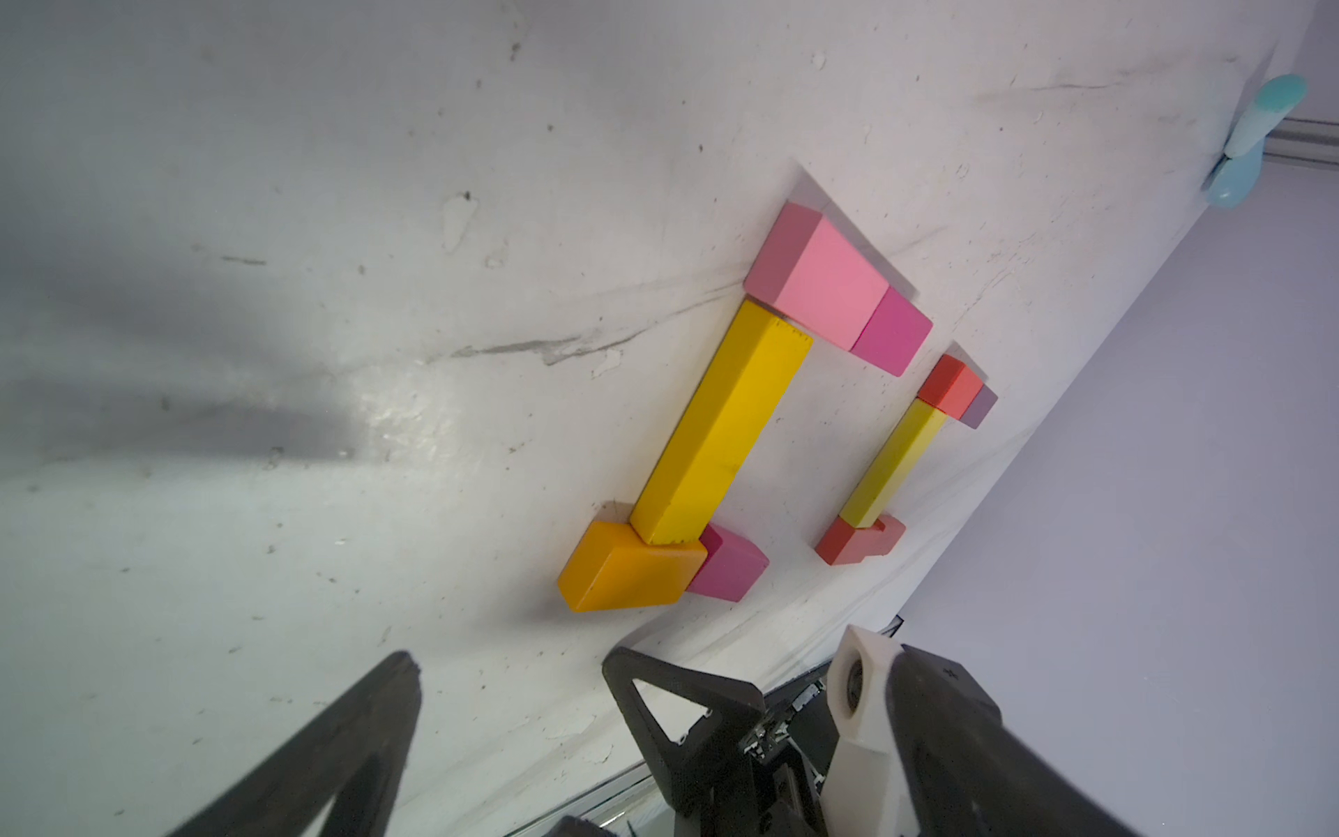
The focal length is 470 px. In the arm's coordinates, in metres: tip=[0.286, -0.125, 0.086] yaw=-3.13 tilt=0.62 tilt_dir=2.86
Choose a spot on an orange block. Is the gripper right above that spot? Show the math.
Orange block: pixel (616, 573)
Going straight down, the gripper lands at: (524, 468)
Error right in the image ≈ 0.020 m
Error up in the image ≈ -0.051 m
Image right, in the arm's axes = (cos(yaw), sin(yaw)) = (cos(-3.13), sin(-3.13)) = (-1.000, -0.012)
Image up, in the arm's axes = (-sin(yaw), cos(yaw)) = (0.012, -1.000)
Move = error right * image right + error up * image up = 0.020 * (-1.000, -0.012) + (-0.051) * (0.012, -1.000) = (-0.021, 0.051) m
New position = tip + move = (0.286, -0.125) + (-0.021, 0.051) = (0.265, -0.074) m
Distance to move = sqrt((-0.021)^2 + 0.051^2) = 0.055 m
Lined up (within 0.02 m)? 0.055 >= 0.02, so no
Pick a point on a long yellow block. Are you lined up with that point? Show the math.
Long yellow block: pixel (764, 347)
Going straight down, the gripper lands at: (524, 468)
Error right in the image ≈ 0.080 m
Error up in the image ≈ 0.021 m
Image right, in the arm's axes = (cos(yaw), sin(yaw)) = (cos(-3.13), sin(-3.13)) = (-1.000, -0.012)
Image up, in the arm's axes = (-sin(yaw), cos(yaw)) = (0.012, -1.000)
Move = error right * image right + error up * image up = 0.080 * (-1.000, -0.012) + 0.021 * (0.012, -1.000) = (-0.080, -0.022) m
New position = tip + move = (0.286, -0.125) + (-0.080, -0.022) = (0.206, -0.147) m
Distance to move = sqrt((-0.080)^2 + (-0.022)^2) = 0.083 m
Lined up (within 0.02 m)? 0.083 >= 0.02, so no
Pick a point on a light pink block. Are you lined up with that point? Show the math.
Light pink block: pixel (811, 277)
Going straight down, the gripper lands at: (524, 468)
Error right in the image ≈ 0.096 m
Error up in the image ≈ 0.040 m
Image right, in the arm's axes = (cos(yaw), sin(yaw)) = (cos(-3.13), sin(-3.13)) = (-1.000, -0.012)
Image up, in the arm's axes = (-sin(yaw), cos(yaw)) = (0.012, -1.000)
Move = error right * image right + error up * image up = 0.096 * (-1.000, -0.012) + 0.040 * (0.012, -1.000) = (-0.096, -0.041) m
New position = tip + move = (0.286, -0.125) + (-0.096, -0.041) = (0.190, -0.166) m
Distance to move = sqrt((-0.096)^2 + (-0.041)^2) = 0.104 m
Lined up (within 0.02 m)? 0.104 >= 0.02, so no
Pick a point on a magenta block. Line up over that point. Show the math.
Magenta block: pixel (736, 562)
Going straight down, the gripper lands at: (524, 468)
Error right in the image ≈ 0.086 m
Error up in the image ≈ -0.094 m
Image right, in the arm's axes = (cos(yaw), sin(yaw)) = (cos(-3.13), sin(-3.13)) = (-1.000, -0.012)
Image up, in the arm's axes = (-sin(yaw), cos(yaw)) = (0.012, -1.000)
Move = error right * image right + error up * image up = 0.086 * (-1.000, -0.012) + (-0.094) * (0.012, -1.000) = (-0.087, 0.093) m
New position = tip + move = (0.286, -0.125) + (-0.087, 0.093) = (0.199, -0.032) m
Distance to move = sqrt((-0.087)^2 + 0.093^2) = 0.127 m
Already lined up (within 0.02 m)? 0.127 >= 0.02, so no
